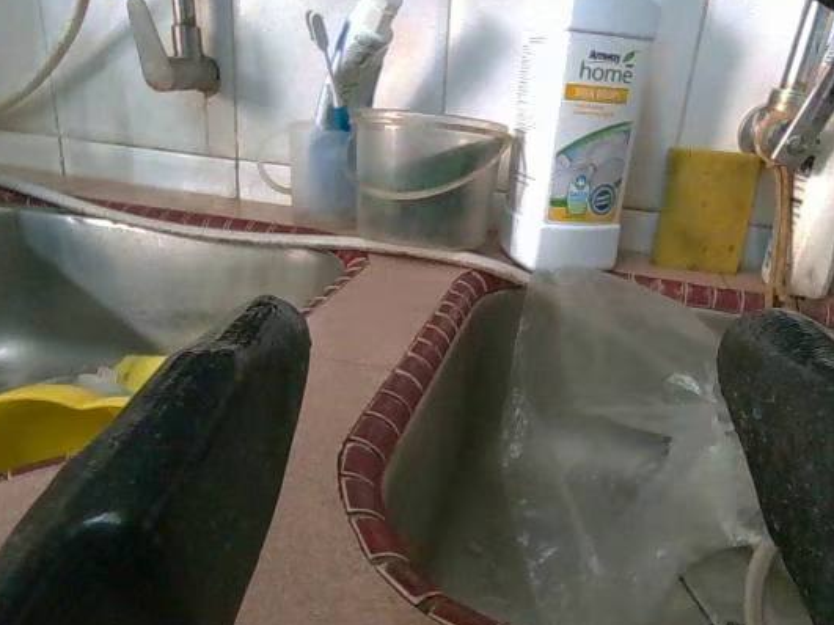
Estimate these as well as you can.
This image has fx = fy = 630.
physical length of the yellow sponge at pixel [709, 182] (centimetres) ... 9.0
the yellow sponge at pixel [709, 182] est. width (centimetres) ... 6.4
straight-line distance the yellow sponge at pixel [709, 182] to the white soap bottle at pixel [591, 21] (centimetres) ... 15.8
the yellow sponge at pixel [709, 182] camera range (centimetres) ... 47.3
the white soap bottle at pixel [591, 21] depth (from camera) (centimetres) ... 39.3
